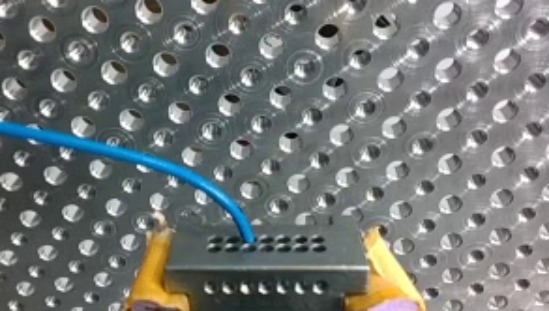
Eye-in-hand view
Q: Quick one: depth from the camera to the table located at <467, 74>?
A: Approximately 20.5 centimeters.
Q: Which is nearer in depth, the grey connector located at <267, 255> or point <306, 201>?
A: The grey connector located at <267, 255>.
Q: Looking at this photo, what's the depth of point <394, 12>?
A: Approximately 19.5 centimeters.
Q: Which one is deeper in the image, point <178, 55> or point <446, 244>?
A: Point <446, 244>.
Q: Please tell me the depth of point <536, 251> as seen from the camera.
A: Approximately 24.7 centimeters.
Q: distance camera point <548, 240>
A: Approximately 24.3 centimeters.
